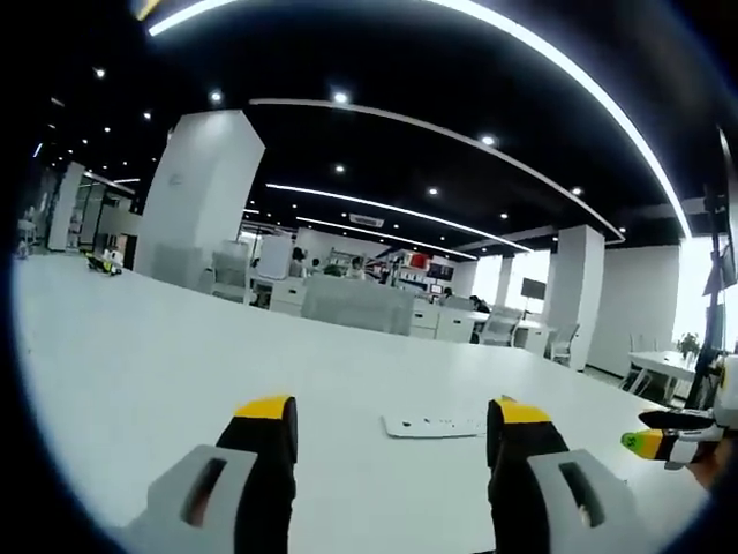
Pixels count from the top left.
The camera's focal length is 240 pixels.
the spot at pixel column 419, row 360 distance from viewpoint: 0.627 meters.
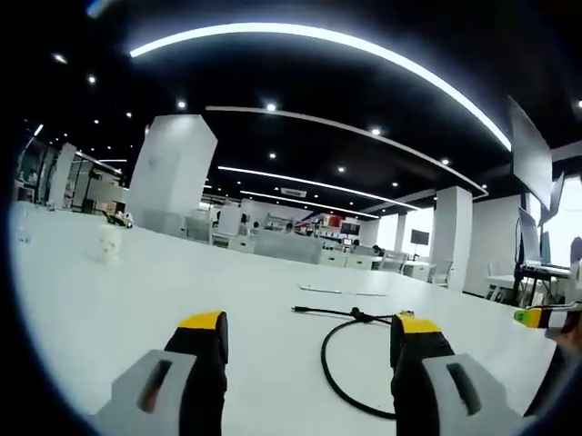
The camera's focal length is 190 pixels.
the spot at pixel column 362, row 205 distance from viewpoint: 5.541 meters.
